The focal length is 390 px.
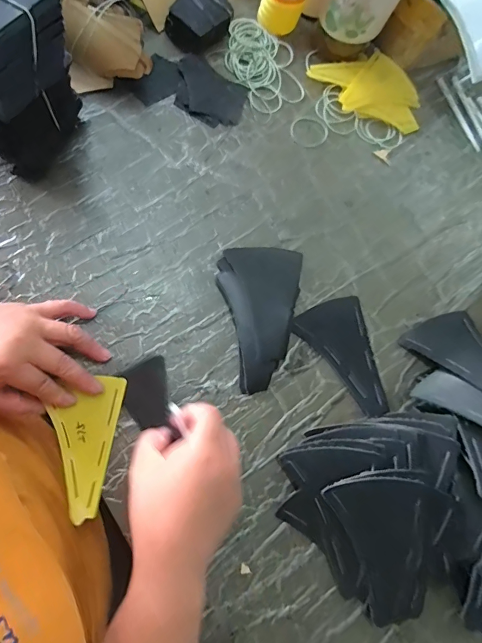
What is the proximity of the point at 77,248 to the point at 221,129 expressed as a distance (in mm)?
231

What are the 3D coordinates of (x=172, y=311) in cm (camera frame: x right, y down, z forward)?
(-7.7, -1.3, 40.9)

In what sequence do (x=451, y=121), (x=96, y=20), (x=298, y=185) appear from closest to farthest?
(x=96, y=20) → (x=298, y=185) → (x=451, y=121)

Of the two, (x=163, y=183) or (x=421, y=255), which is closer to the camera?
(x=163, y=183)

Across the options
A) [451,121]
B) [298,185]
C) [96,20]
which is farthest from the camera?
[451,121]

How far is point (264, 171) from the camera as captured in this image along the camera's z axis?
18.60 inches

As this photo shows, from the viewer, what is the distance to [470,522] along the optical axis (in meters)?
0.406

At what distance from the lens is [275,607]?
0.384 m

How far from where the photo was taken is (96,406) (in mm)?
368

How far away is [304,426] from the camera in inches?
16.64

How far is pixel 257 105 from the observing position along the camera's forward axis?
482mm

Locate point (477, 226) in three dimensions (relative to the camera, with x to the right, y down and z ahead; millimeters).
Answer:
(267, -119, 519)

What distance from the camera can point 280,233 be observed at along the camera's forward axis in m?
0.458

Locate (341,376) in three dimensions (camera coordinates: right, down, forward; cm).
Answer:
(9.4, 5.1, 44.3)

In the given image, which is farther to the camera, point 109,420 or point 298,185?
point 298,185

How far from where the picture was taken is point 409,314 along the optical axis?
47.8 cm

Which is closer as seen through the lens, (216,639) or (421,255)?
(216,639)

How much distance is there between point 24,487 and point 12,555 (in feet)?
0.354

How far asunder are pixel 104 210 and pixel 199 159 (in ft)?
0.428

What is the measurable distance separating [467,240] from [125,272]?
15.62 inches

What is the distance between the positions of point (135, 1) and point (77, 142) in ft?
0.762

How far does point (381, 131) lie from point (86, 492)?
525 millimetres

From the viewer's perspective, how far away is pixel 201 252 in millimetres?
430
